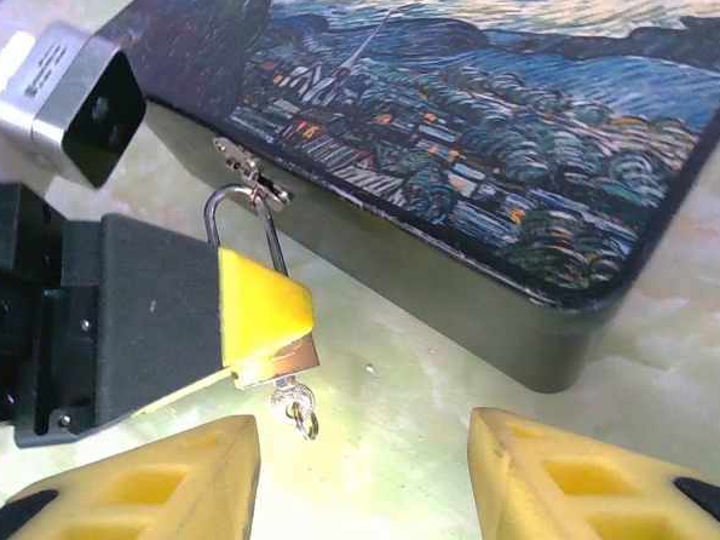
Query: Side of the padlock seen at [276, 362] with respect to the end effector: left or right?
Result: left
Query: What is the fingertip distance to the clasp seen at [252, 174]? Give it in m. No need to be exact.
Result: 0.11
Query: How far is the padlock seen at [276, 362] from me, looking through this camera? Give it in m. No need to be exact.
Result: 0.16
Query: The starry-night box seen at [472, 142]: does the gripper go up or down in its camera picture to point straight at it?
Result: up
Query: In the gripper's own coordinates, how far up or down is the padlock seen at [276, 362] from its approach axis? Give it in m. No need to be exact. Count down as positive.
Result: 0.03
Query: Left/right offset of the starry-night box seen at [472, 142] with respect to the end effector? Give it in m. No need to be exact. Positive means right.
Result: 0.03
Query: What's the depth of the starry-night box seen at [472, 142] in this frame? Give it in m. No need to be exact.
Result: 0.13
